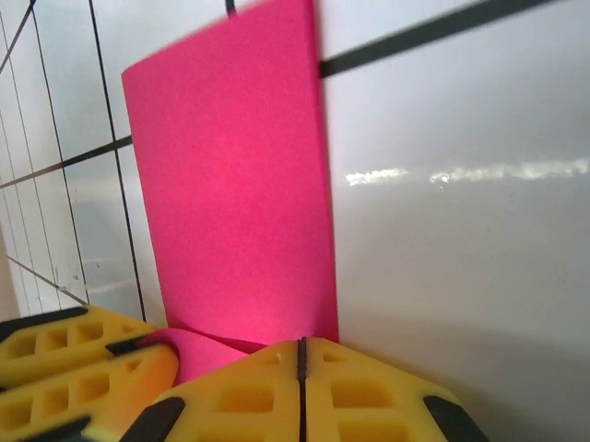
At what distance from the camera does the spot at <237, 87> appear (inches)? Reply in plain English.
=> The camera sees the spot at <237, 87> at a depth of 3.9 in.
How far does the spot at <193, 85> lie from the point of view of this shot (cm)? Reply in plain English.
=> The spot at <193, 85> lies at roughly 11.4 cm from the camera.
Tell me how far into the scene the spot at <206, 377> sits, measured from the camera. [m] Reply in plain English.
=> In camera coordinates, the spot at <206, 377> has a depth of 0.071 m.
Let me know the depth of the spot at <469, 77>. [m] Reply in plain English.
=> The range from the camera to the spot at <469, 77> is 0.060 m.
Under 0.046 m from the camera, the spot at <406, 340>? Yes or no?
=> No.
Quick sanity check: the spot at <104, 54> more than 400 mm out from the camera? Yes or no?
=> No.
